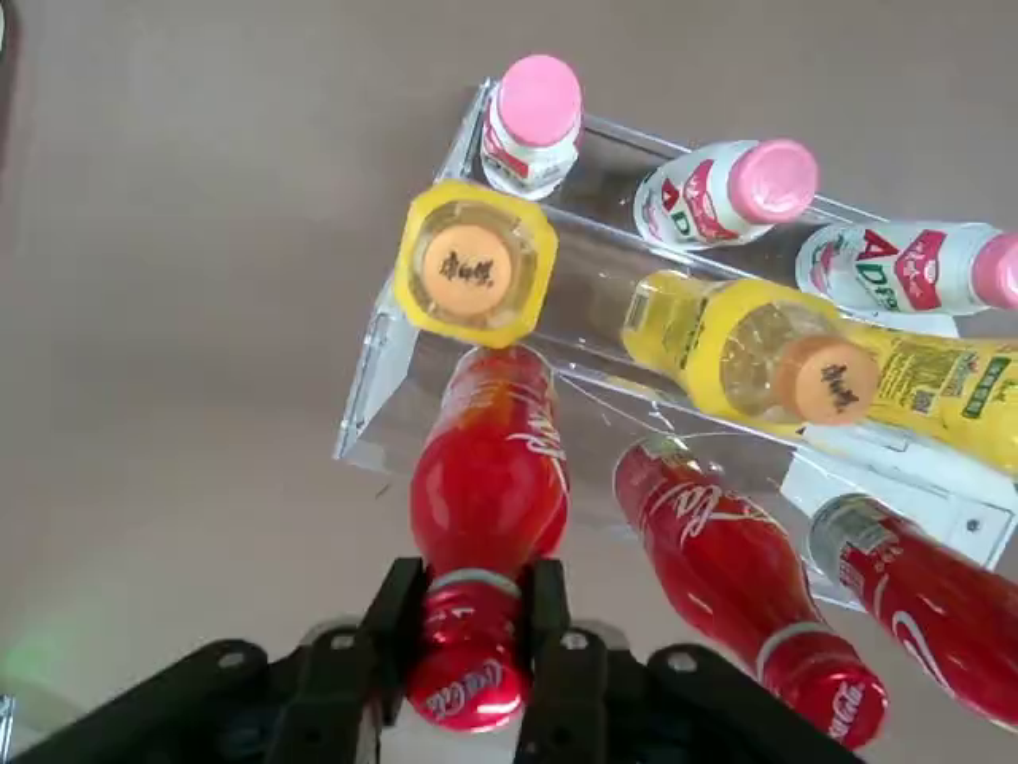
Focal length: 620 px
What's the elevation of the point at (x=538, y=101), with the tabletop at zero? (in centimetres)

20 cm

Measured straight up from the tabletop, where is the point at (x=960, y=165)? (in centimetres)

0 cm

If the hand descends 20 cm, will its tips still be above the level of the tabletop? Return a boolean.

true

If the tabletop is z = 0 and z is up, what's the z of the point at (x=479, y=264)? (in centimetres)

31 cm

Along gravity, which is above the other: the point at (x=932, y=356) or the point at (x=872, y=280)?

the point at (x=932, y=356)

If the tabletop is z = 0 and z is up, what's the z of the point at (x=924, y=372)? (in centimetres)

27 cm

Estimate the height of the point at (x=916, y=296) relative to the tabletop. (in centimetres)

13 cm

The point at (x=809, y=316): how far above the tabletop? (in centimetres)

27 cm

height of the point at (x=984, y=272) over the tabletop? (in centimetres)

18 cm

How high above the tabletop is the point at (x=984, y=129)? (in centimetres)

0 cm

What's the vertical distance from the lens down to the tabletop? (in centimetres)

51 cm

